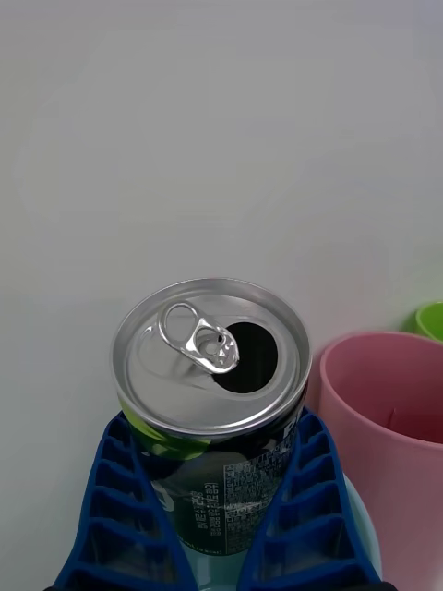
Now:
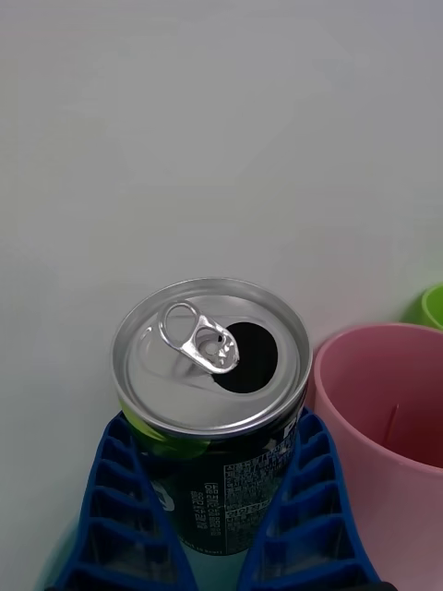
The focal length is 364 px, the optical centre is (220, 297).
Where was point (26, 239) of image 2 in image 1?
[105, 239]
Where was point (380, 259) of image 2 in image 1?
[378, 275]
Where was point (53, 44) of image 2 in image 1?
[139, 100]
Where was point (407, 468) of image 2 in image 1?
[401, 445]
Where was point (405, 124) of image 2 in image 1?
[398, 162]
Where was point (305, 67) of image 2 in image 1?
[317, 117]
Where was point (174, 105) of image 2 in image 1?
[219, 143]
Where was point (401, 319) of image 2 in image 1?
[398, 332]
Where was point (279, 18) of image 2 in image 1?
[298, 81]
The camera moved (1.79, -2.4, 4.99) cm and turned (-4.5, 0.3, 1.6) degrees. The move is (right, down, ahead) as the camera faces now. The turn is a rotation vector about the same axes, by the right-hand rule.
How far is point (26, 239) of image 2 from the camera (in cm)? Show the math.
In image 1: (105, 239)
Lens distortion: small
Without the rotation = (105, 239) rotated by (4.5, -0.3, -1.6) degrees = (99, 212)
Disparity in x = 99 - 26 = 73 px
Pixels from centre = 99 - 220 = -121 px
Depth = (focal length * move right - pixels from centre * move ahead) / disparity = (364 * 1.79 - (-121) * 4.99) / 73 = (651.56 - (-603.79)) / 73 = 1255.35 / 73 = 17.2 cm
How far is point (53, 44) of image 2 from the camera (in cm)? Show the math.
In image 1: (139, 100)
Lens distortion: small
Without the rotation = (139, 100) rotated by (4.5, -0.3, -1.6) degrees = (127, 64)
Disparity in x = 127 - 53 = 74 px
Pixels from centre = 127 - 220 = -93 px
Depth = (focal length * move right - pixels from centre * move ahead) / disparity = (364 * 1.79 - (-93) * 4.99) / 74 = (651.56 - (-464.07)) / 74 = 1115.63 / 74 = 15.1 cm
